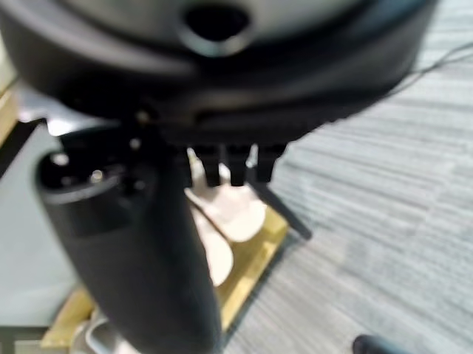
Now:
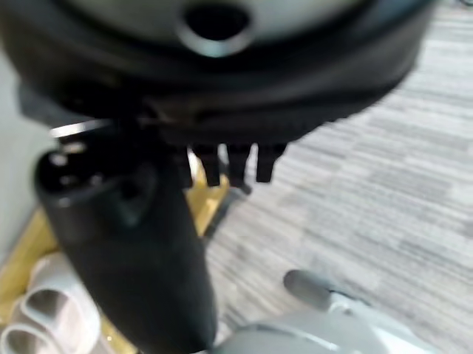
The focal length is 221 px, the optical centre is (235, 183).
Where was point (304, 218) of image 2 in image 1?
[377, 274]
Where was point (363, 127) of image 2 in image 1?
[445, 176]
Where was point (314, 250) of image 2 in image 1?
[391, 315]
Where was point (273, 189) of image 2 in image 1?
[337, 235]
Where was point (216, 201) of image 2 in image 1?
[274, 245]
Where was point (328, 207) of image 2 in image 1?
[408, 265]
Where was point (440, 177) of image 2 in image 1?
out of view
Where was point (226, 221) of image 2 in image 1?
[282, 266]
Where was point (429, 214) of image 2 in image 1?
out of view
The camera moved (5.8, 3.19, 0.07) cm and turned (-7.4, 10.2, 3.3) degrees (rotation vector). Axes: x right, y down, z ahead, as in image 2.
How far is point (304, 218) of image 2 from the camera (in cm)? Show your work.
In image 1: (377, 274)
Lens distortion: small
With the camera's turn undone = (377, 274) rotated by (7.4, -10.2, -3.3) degrees = (326, 230)
Shift in x = 326 - 304 = 22 px
Pixels from centre = 326 - 235 = 91 px
Depth = (focal length * move right - pixels from centre * move ahead) / shift = (221 * 5.8 - 91 * 0.07) / 22 = (1281.8 - 6.37) / 22 = 1275.43 / 22 = 58.0 cm
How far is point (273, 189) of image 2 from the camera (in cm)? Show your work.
In image 1: (337, 235)
Lens distortion: small
With the camera's turn undone = (337, 235) rotated by (7.4, -10.2, -3.3) degrees = (293, 199)
Shift in x = 293 - 273 = 20 px
Pixels from centre = 293 - 235 = 58 px
Depth = (focal length * move right - pixels from centre * move ahead) / shift = (221 * 5.8 - 58 * 0.07) / 20 = (1281.8 - 4.06) / 20 = 1277.74 / 20 = 63.9 cm
